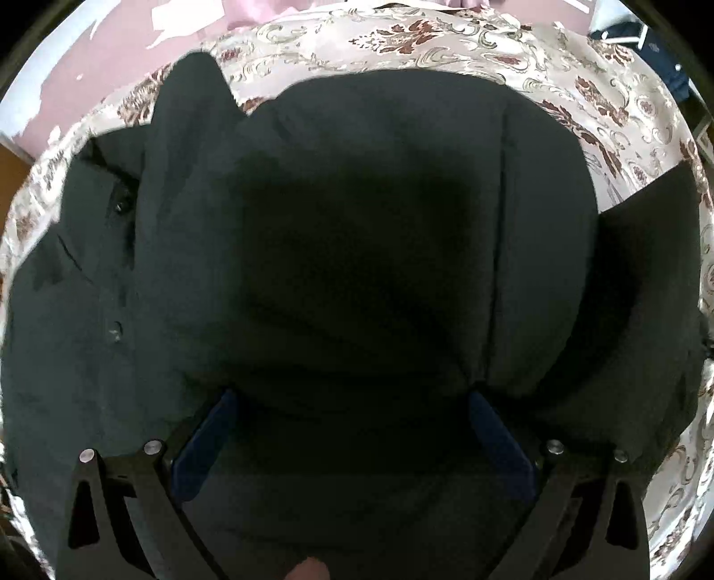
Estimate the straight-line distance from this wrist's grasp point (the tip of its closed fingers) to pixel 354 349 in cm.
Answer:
2.6

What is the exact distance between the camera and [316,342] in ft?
0.37

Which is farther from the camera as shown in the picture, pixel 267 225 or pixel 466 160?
pixel 267 225

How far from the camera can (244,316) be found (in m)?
0.12

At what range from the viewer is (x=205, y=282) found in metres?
0.12

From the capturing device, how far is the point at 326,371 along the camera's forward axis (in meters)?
0.12

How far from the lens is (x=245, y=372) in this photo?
0.12 m

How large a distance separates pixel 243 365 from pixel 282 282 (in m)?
0.04

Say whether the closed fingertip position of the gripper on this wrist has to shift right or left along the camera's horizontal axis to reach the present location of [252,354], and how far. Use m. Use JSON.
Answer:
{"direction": "left", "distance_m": 0.046}

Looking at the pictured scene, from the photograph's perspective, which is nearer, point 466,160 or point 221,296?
point 466,160

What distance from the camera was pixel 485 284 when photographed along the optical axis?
0.10m

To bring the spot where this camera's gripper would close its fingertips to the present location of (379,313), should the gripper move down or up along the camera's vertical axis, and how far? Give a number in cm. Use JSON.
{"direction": "up", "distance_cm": 3.3}

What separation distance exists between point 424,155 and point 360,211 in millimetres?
36

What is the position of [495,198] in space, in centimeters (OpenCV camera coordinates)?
(5.6, -4.4, 9.1)

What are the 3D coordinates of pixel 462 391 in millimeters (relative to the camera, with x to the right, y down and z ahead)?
(48, 36, 111)

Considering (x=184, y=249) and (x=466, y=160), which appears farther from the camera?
(x=184, y=249)

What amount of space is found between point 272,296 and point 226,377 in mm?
48

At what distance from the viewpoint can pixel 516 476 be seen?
65 mm

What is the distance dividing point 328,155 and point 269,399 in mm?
113

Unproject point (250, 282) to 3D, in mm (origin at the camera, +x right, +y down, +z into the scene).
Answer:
(-46, -12, 116)

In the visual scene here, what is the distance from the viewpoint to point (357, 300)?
0.11m

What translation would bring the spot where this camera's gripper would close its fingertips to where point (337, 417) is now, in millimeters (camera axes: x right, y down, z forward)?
(-7, 14, -14)

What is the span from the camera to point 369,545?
0.274ft

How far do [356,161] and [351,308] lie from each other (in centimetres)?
6.2
